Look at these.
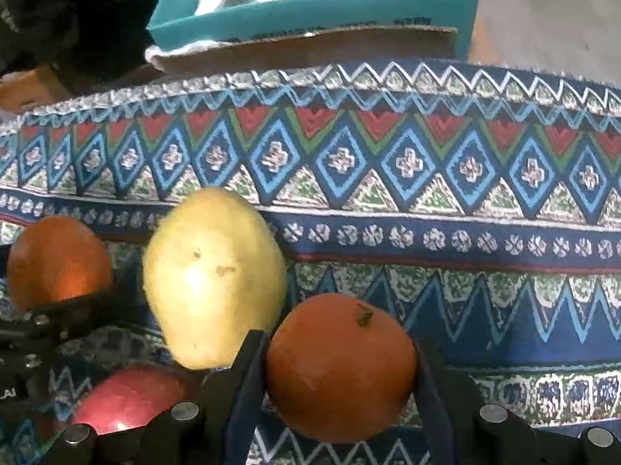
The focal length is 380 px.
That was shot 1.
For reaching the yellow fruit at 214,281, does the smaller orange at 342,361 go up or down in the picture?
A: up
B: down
A: up
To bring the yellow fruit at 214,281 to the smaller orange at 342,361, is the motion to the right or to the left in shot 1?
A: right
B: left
A: right
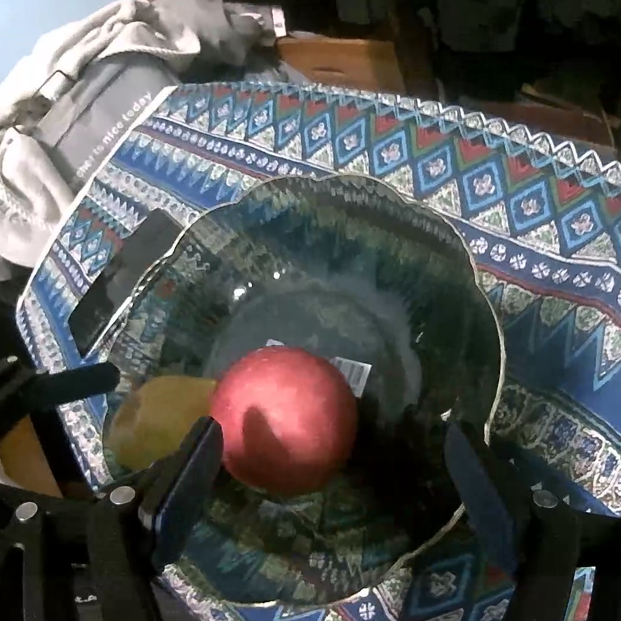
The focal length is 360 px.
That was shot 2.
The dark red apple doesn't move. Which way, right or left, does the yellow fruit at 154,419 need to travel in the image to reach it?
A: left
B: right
B: right
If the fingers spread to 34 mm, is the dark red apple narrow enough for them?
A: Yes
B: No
B: No
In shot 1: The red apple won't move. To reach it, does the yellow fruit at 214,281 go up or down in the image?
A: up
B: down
B: down
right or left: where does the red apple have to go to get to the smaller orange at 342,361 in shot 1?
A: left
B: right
B: right
